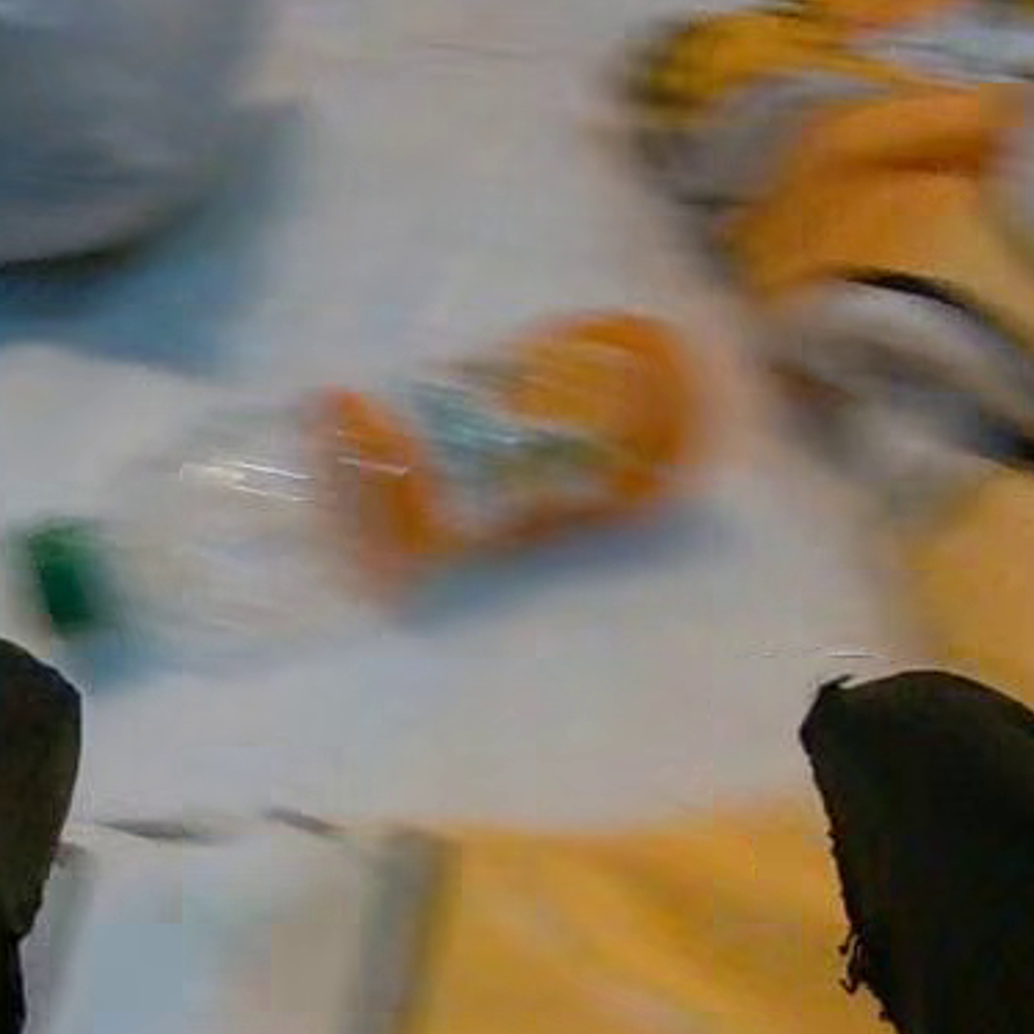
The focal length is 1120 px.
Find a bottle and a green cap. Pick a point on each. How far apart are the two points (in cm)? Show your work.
Bottle: pixel (288, 523), depth: about 29.6 cm
Green cap: pixel (67, 551), depth: about 26.7 cm
Offset across the image: about 5.2 cm
Depth offset = 29.6 - 26.7 = 2.9 cm
Total distance = sqrt(offset across the image^2 + depth offset^2) = sqrt(5.2^2 + 2.9^2) = 6.0 cm
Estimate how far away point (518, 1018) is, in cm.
18.5
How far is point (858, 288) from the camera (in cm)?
29.5
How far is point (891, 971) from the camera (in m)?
0.09
